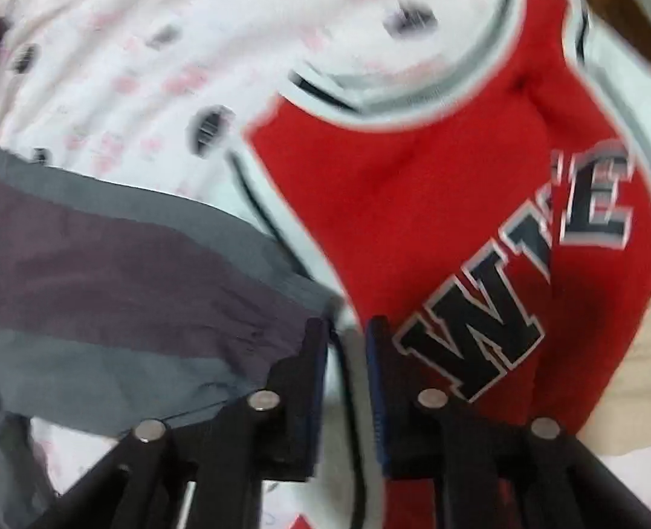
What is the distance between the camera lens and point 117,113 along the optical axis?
0.789ft

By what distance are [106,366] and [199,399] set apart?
6.9cm

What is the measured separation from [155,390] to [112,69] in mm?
260

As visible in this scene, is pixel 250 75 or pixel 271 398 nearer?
pixel 271 398

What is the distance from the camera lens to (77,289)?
8.01 inches

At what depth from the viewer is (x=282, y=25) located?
0.687ft

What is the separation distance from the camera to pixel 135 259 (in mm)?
198

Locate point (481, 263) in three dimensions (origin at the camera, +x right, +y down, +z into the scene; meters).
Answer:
(0.062, 0.001, 0.138)

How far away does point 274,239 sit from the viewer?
17.5 cm

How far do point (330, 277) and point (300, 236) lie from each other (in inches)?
0.99

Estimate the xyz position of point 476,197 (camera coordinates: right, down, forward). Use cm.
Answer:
(6.3, -2.7, 14.4)

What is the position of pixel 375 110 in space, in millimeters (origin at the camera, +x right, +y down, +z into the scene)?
(24, -75, 169)

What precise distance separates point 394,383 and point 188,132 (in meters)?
0.201

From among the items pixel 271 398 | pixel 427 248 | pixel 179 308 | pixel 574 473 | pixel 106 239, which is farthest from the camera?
pixel 106 239

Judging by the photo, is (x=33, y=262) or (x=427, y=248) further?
(x=33, y=262)

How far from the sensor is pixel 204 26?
224 millimetres

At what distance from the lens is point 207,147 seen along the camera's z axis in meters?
0.208

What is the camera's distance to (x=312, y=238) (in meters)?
0.167

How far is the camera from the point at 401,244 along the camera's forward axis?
0.495ft

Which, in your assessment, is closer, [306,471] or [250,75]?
[306,471]

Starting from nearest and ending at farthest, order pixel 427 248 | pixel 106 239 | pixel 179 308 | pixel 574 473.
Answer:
pixel 574 473 → pixel 427 248 → pixel 179 308 → pixel 106 239

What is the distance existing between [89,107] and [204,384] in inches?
9.95
